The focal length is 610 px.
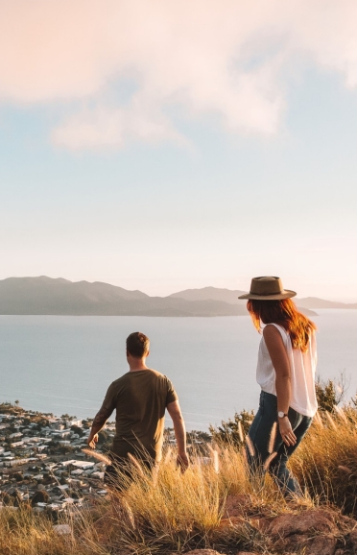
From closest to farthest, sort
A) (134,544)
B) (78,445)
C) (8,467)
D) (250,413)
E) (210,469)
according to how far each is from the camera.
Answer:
(134,544) < (210,469) < (250,413) < (8,467) < (78,445)

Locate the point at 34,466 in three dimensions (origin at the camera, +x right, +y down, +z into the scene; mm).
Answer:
(-4001, 5253, 16355)

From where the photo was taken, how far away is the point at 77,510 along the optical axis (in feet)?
17.7

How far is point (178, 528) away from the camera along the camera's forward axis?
4183mm

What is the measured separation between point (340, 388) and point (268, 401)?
7.10m

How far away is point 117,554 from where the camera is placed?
13.5ft

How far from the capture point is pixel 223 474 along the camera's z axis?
5.79 meters

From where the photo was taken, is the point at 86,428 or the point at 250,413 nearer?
the point at 250,413

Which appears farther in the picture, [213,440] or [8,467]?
[8,467]

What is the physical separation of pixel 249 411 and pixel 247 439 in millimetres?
7146

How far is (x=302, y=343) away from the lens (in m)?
5.53

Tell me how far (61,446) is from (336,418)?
1203cm

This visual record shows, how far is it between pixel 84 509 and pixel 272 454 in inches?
73.0

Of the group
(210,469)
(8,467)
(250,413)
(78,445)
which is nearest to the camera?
(210,469)

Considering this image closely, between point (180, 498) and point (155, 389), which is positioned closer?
point (180, 498)

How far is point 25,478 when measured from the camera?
1479cm

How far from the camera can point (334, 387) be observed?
39.7 ft

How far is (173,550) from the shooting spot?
409 centimetres

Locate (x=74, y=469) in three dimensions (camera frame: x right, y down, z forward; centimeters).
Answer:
(-280, 518, 1591)

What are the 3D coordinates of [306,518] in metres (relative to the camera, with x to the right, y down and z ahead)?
(0.93, 1.75, 4.28)

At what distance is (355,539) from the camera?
13.0ft

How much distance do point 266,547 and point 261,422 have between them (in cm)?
164

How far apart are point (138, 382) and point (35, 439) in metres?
14.7
